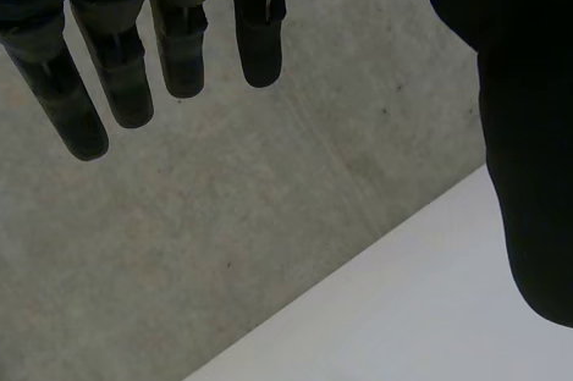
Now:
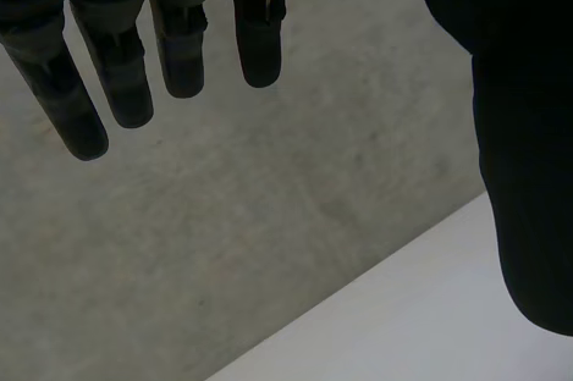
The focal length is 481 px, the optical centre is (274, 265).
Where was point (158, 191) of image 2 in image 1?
[181, 152]
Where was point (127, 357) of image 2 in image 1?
[158, 321]
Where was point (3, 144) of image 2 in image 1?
[24, 110]
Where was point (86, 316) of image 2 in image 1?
[115, 282]
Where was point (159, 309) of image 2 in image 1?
[187, 272]
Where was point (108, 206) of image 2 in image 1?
[131, 170]
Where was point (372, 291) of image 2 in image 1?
[402, 246]
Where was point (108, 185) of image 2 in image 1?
[130, 147]
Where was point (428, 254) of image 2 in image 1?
[460, 206]
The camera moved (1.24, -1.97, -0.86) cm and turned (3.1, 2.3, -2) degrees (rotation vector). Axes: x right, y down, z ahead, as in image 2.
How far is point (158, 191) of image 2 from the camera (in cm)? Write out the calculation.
Match in image 1: (181, 152)
Lens distortion: small
With the camera's turn undone = (181, 152) rotated by (-3.1, -2.3, 2) degrees = (166, 175)
Parallax in y = 175 - 191 = -16 px
Pixels from centre = 175 - 265 = -90 px
Depth = (focal length * move down - pixels from centre * move ahead) / parallax = (481 * (-1.97) - (-90) * (-0.86)) / (-16) = (-947.57 - 77.4) / (-16) = -1024.97 / (-16) = 64.1 cm
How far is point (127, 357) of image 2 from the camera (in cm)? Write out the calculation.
Match in image 1: (158, 321)
Lens distortion: small
With the camera's turn undone = (158, 321) rotated by (-3.1, -2.3, 2) degrees = (134, 344)
Parallax in y = 344 - 357 = -13 px
Pixels from centre = 344 - 265 = 79 px
Depth = (focal length * move down - pixels from centre * move ahead) / parallax = (481 * (-1.97) - 79 * (-0.86)) / (-13) = (-947.57 - (-67.94)) / (-13) = -879.63 / (-13) = 67.7 cm
